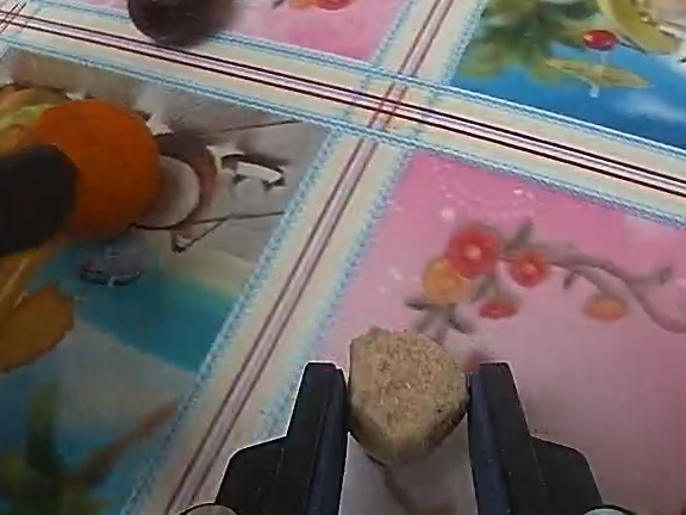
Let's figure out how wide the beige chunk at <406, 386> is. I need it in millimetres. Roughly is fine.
18 millimeters

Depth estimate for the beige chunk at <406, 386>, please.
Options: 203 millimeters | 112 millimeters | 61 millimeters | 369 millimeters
112 millimeters

